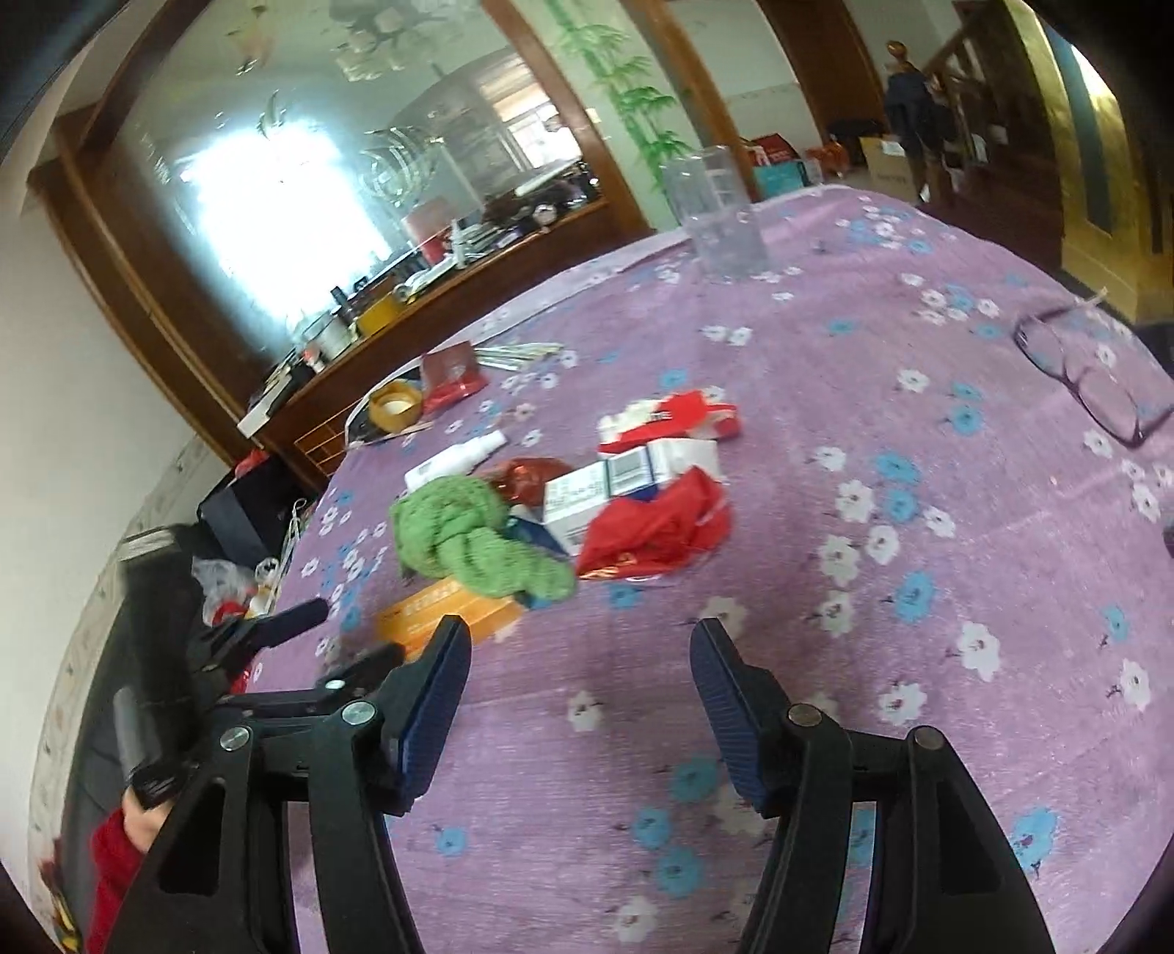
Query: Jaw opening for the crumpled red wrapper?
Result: 4 cm.
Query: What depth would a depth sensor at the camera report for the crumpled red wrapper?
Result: 21 cm.
